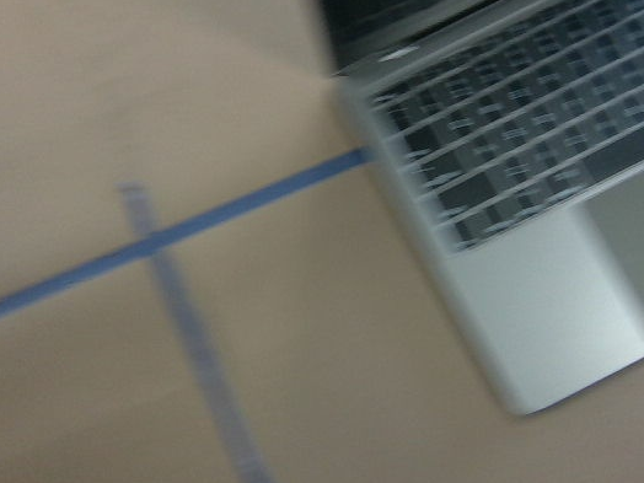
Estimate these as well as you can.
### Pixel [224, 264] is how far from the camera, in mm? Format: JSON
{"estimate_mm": 327}

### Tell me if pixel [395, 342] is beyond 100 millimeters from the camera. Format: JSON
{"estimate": true}

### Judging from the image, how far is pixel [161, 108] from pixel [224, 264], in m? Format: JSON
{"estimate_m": 0.099}

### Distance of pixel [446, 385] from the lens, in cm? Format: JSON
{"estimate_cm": 31.3}

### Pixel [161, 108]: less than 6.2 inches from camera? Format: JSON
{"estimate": false}

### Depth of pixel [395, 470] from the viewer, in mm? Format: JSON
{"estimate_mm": 311}

